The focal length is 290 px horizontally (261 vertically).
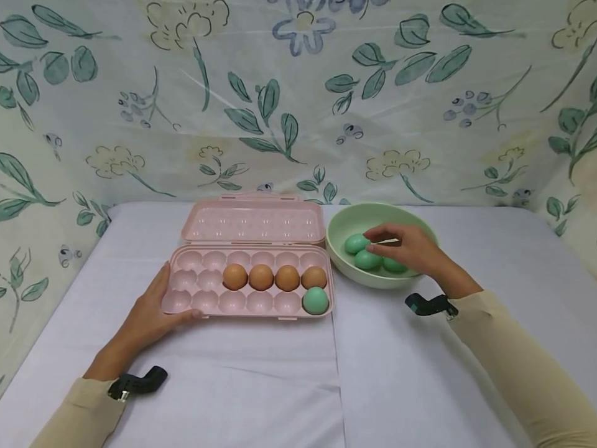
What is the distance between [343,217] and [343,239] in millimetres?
50

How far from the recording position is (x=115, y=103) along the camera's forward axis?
1.692 ft

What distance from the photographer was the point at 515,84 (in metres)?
0.525

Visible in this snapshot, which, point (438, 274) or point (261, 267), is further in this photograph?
point (261, 267)

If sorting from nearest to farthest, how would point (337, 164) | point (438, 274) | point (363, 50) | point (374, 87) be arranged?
point (438, 274) < point (363, 50) < point (374, 87) < point (337, 164)

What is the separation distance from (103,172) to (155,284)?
0.361 metres

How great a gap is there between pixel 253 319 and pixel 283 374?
0.103 meters

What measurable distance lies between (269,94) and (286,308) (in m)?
0.416

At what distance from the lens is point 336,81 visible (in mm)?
514

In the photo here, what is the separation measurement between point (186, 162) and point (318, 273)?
384 millimetres

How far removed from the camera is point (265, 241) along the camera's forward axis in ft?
1.916

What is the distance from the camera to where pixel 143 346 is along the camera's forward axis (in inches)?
16.58

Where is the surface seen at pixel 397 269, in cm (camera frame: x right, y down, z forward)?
(18.7, 9.7, 57.6)

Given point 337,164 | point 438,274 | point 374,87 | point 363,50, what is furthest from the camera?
point 337,164

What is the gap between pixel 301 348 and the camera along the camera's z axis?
0.470 meters

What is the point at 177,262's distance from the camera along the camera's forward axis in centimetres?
54.9

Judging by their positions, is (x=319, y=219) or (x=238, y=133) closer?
(x=238, y=133)

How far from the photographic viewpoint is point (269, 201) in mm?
704

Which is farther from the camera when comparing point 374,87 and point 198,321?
point 374,87

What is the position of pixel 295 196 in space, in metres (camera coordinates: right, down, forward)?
(-0.010, -0.075, 0.714)

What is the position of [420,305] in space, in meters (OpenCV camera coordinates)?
(0.183, 0.137, 0.459)

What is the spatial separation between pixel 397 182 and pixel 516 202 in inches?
12.81

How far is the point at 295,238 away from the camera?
0.610 meters
